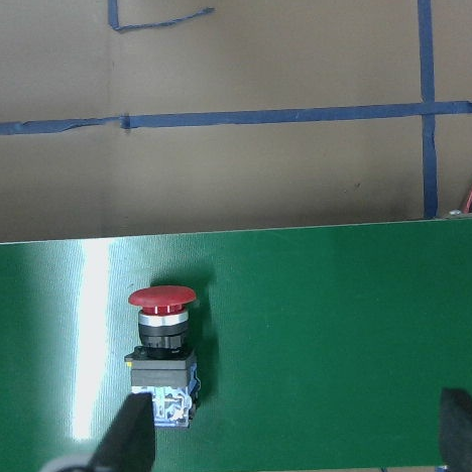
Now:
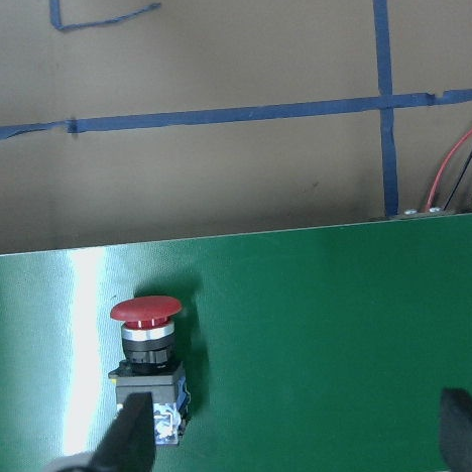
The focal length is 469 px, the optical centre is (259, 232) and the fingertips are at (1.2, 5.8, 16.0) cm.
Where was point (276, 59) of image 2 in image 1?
[324, 63]
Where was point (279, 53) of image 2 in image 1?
[327, 58]
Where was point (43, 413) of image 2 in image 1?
[59, 394]
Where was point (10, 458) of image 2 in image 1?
[26, 436]
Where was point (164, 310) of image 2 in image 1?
[179, 298]
